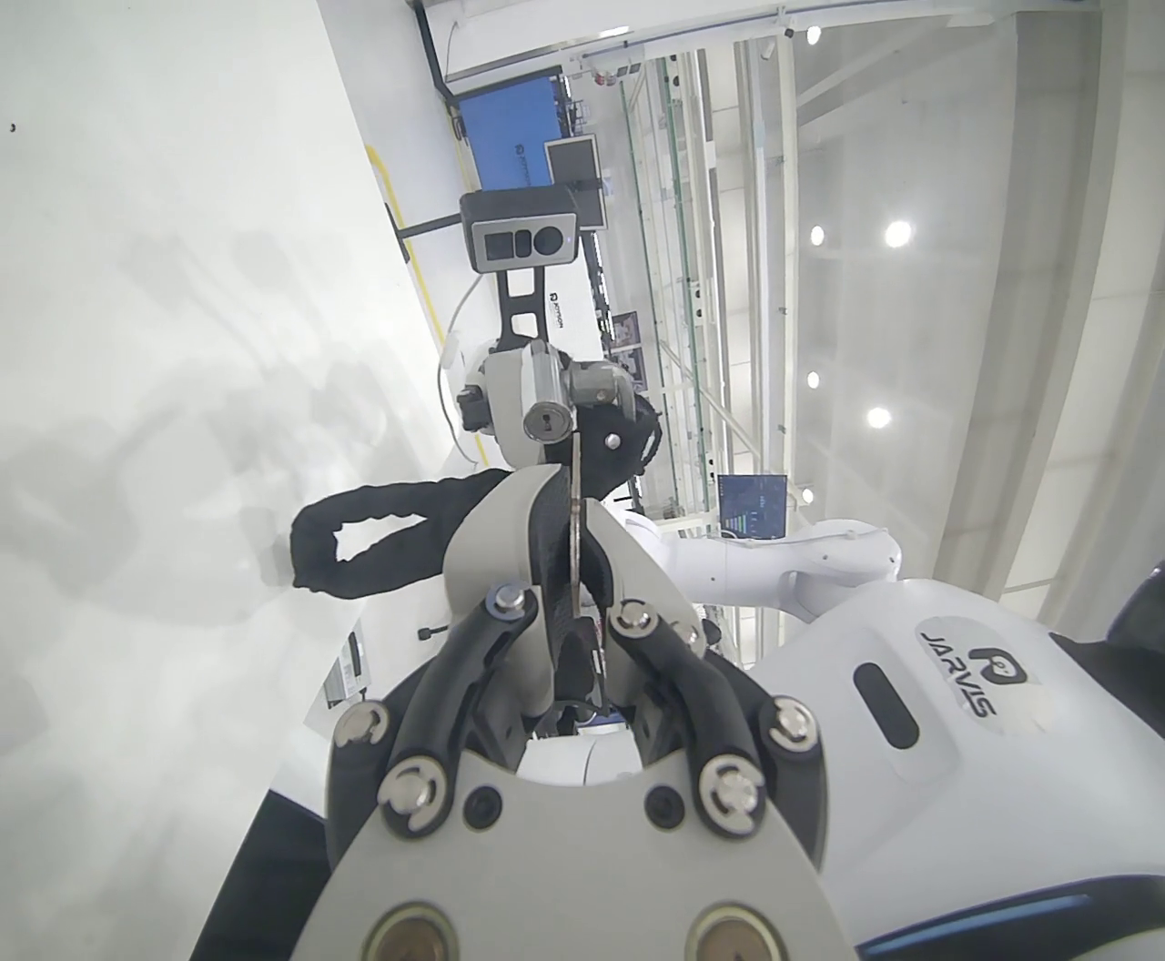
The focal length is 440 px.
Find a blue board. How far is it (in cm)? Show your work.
Position in the image: (754, 501)
Endpoints: (719, 506), (786, 506)
Size in pixels = 786 − 719 = 67 px
Real size ≈ 56.8 cm
Depth = focal length × real size / size in pixels = 440 × 56.8 / 67 = 373.0 cm
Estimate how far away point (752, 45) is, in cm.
318.9
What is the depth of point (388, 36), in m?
2.464
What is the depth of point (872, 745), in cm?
29.3
